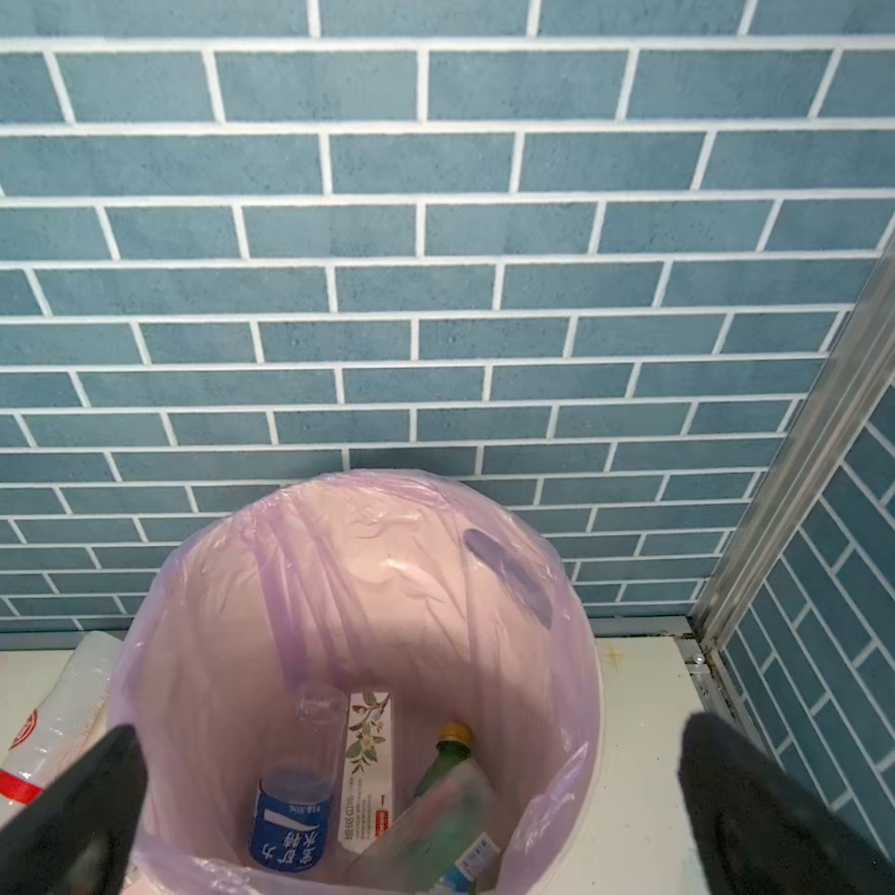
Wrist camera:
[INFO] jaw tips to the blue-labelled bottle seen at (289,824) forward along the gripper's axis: 0.189 meters
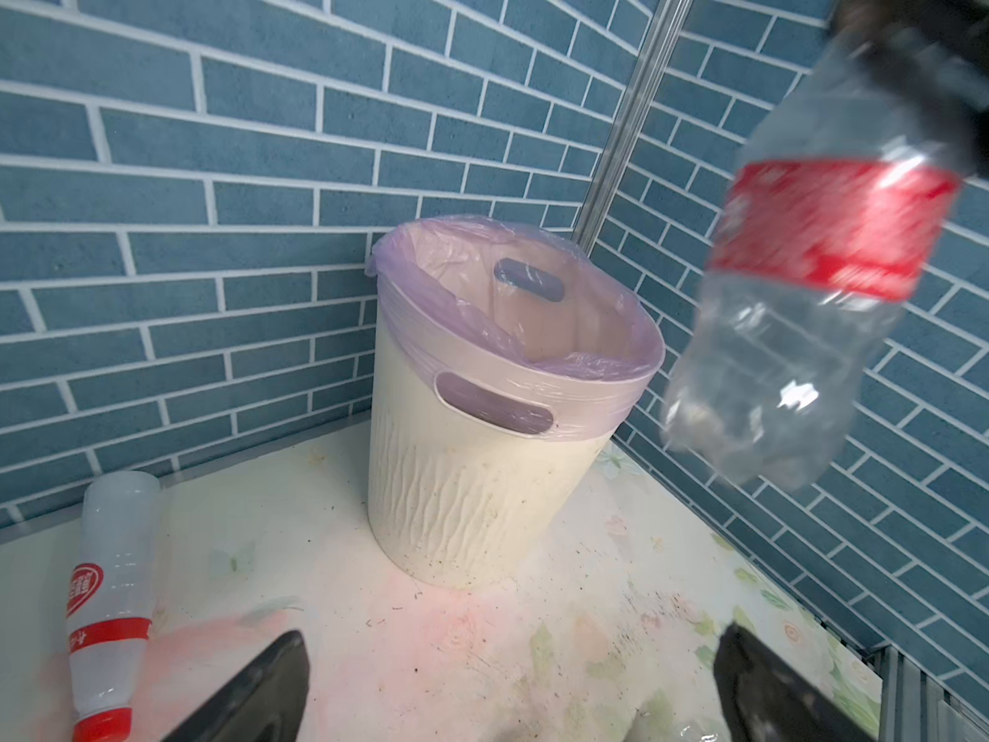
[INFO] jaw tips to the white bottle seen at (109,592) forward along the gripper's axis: 0.169 meters
